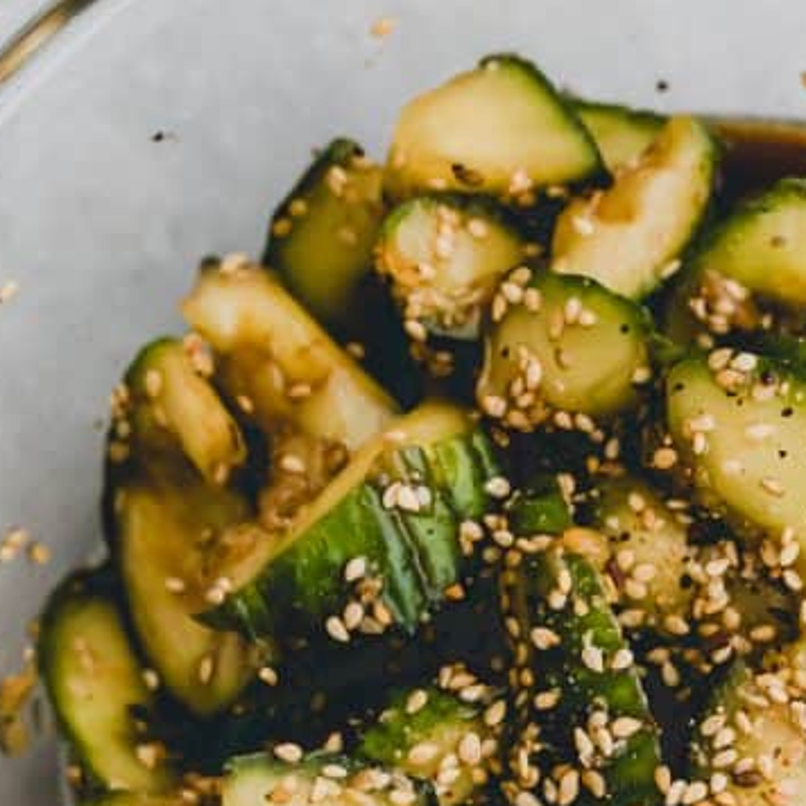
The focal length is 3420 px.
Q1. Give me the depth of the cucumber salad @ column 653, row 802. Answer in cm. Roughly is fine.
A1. 39 centimetres

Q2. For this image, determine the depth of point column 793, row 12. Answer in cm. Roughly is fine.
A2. 45 centimetres

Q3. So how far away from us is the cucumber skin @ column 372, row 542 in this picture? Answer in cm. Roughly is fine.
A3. 39 centimetres

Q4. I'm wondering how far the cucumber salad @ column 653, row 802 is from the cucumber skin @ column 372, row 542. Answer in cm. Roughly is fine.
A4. 4 centimetres

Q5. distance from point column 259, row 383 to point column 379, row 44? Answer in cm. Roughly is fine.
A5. 6 centimetres

